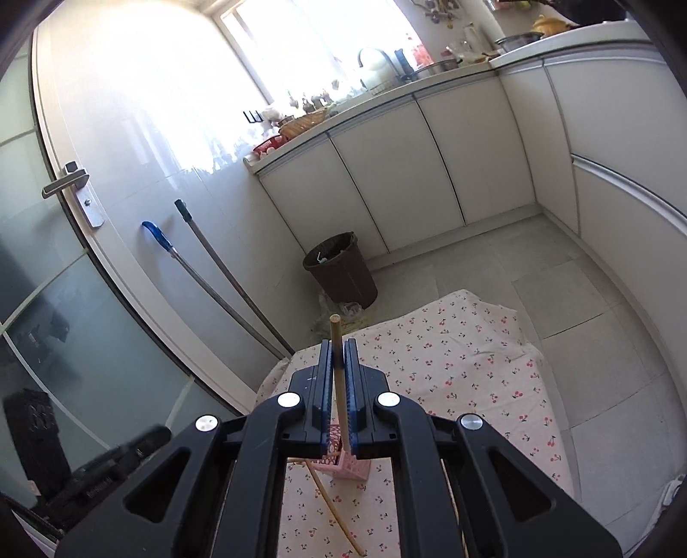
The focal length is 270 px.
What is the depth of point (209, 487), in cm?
4.8
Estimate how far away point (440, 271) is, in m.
1.133
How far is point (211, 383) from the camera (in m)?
0.538
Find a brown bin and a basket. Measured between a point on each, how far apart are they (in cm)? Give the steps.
Brown bin: pixel (344, 276), depth ≈ 109.0 cm
Basket: pixel (299, 125), depth ≈ 109.2 cm
Difference in the image plane ≈ 75.6 cm
Depth difference = 109.2 - 109.0 = 0.2 cm
Distance = √(difference in the image plane² + depth difference²) = √(75.6² + 0.2²) = 75.6 cm
